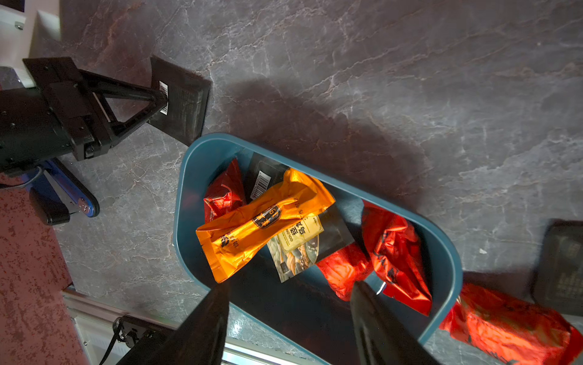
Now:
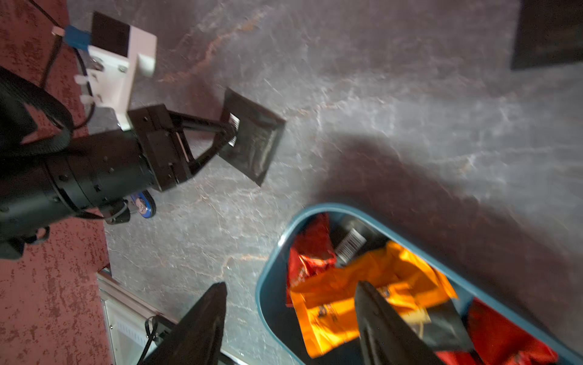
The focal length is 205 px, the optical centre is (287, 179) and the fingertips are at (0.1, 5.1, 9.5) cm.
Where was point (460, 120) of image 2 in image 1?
[315, 47]
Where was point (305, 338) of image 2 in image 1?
[213, 268]
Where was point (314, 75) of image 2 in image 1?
[198, 37]
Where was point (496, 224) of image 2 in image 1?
[364, 132]
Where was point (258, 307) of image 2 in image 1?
[180, 256]
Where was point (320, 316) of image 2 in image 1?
[223, 245]
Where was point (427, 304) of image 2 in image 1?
[311, 211]
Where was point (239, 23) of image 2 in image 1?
[129, 4]
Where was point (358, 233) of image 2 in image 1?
[264, 173]
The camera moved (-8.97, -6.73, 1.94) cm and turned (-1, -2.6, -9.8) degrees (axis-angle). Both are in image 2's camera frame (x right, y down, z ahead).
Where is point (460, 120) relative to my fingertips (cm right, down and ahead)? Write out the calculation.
Same point in image 1: (315, 47)
Lens distortion: small
With the camera's turn undone = (315, 47) rotated by (1, 2.6, 9.8) degrees = (348, 48)
Disparity in x = 348 - 460 = -112 px
Pixels from centre = 348 - 287 = 61 px
Depth = (focal length · move right - pixels from centre · move ahead) / disparity = (205 · (-8.97) - 61 · 1.94) / (-112) = (-1838.85 - 118.34) / (-112) = -1957.19 / (-112) = 17.5 cm
Right of the camera ≈ 14.8 cm
Down from the camera ≈ -4.7 cm
Offset = (right, down, depth) - fingertips = (14.8, -4.7, 17.5) - (0.1, 5.1, 9.5) = (14.7, -9.8, 8.0) cm
Would closing now pinch that exact spot? no
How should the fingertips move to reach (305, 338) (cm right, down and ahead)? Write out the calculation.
Same point in image 1: (213, 268)
Lens distortion: small
With the camera's turn undone = (213, 268) rotated by (1, 2.6, 9.8) degrees = (210, 250)
Disparity in x = 210 - 305 = -95 px
Pixels from centre = 210 - 287 = -77 px
Depth = (focal length · move right - pixels from centre · move ahead) / disparity = (205 · (-8.97) - (-77) · 1.94) / (-95) = (-1838.85 - (-149.38)) / (-95) = -1689.47 / (-95) = 17.8 cm
Right of the camera ≈ 1.6 cm
Down from the camera ≈ 12.9 cm
Offset = (right, down, depth) - fingertips = (1.6, 12.9, 17.8) - (0.1, 5.1, 9.5) = (1.5, 7.8, 8.3) cm
Would closing now pinch that exact spot? no
